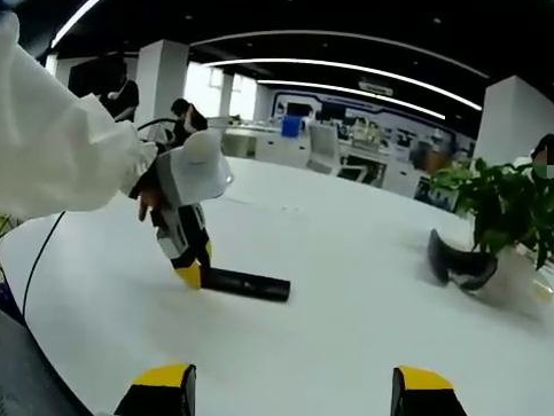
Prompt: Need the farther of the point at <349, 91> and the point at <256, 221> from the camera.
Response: point at <349, 91>

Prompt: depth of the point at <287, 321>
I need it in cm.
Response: 28.1

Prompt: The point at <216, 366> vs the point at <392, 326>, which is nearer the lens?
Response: point at <216, 366>

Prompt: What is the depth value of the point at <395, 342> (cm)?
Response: 25.4

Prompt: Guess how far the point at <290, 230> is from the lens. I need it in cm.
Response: 52.7

